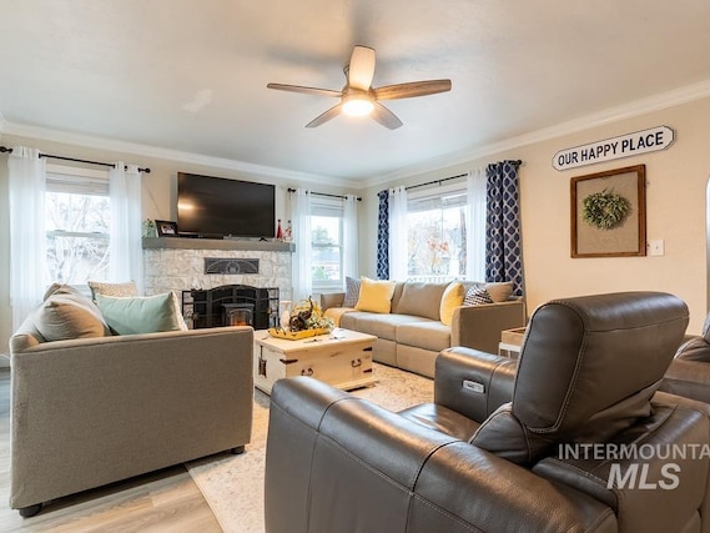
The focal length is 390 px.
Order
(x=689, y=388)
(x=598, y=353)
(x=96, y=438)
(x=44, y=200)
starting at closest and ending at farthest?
1. (x=598, y=353)
2. (x=689, y=388)
3. (x=96, y=438)
4. (x=44, y=200)

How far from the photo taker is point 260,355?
319 centimetres

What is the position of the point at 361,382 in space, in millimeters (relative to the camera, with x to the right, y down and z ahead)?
(47, 979, 3273)

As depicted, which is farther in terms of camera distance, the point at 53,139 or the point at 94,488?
the point at 53,139

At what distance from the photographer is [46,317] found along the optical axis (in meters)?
1.67

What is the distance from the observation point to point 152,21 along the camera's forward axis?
2.17 metres

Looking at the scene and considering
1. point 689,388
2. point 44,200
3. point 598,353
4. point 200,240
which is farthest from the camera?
point 200,240

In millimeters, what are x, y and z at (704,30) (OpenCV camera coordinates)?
(2073, -1403, 2392)

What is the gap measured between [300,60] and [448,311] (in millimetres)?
2545

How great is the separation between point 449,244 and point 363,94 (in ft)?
9.50

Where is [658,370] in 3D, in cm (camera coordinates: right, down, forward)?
(69, 24, 91)

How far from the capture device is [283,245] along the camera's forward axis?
5396 mm

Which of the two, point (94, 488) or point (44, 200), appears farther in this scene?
point (44, 200)

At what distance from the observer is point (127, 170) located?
4362 millimetres

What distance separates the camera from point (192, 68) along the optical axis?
2.68 meters

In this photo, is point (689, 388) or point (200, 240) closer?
point (689, 388)

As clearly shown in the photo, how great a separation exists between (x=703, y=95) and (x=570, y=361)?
3634mm

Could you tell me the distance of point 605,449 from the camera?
797 mm

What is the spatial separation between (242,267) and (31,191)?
2.35 metres

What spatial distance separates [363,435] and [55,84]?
355 cm

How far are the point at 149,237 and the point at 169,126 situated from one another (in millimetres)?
1344

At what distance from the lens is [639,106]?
11.1 ft

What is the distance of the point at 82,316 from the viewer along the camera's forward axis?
1.76 m
